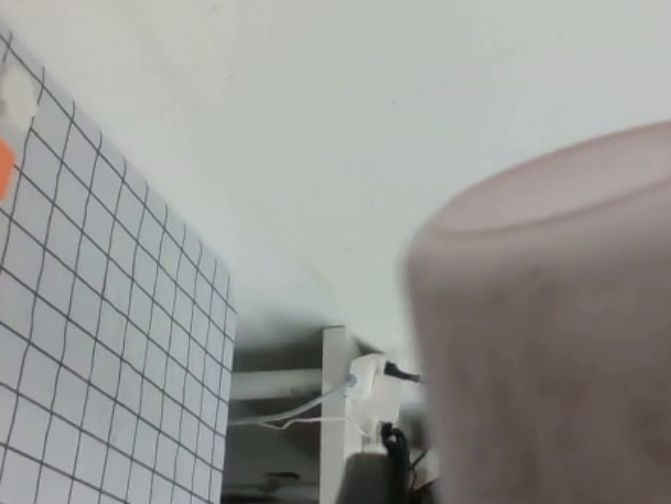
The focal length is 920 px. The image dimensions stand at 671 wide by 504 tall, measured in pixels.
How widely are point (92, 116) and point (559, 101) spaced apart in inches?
14.90

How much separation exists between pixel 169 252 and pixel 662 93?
0.449 meters

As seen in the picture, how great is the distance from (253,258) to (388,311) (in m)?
0.198

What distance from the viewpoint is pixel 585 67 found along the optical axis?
27.21 inches

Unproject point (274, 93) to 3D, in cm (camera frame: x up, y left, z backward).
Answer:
(12.6, 4.9, -74.6)

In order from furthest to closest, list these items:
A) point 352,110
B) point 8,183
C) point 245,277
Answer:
point 245,277 > point 352,110 > point 8,183

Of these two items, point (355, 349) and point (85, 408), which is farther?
point (355, 349)

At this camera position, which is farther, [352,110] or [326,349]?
[326,349]

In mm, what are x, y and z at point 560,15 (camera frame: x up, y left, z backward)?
(162, -154, -646)

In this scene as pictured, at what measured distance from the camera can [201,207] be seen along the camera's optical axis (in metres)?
0.921

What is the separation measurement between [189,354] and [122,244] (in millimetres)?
141

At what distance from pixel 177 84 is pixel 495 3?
0.849 feet

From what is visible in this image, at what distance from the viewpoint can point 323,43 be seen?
2.256 feet

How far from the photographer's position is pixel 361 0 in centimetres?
64.6

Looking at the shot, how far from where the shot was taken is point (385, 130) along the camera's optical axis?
78.2cm

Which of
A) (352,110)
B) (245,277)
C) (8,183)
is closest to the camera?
(8,183)

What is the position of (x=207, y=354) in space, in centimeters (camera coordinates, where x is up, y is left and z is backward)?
(-10.2, 12.7, -91.6)

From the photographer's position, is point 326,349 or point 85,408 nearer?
point 85,408

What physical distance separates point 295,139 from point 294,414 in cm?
46.3

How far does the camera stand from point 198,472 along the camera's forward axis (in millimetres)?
873

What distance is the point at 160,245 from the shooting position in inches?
33.64

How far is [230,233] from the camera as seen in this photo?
0.963 metres

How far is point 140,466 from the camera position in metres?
0.781
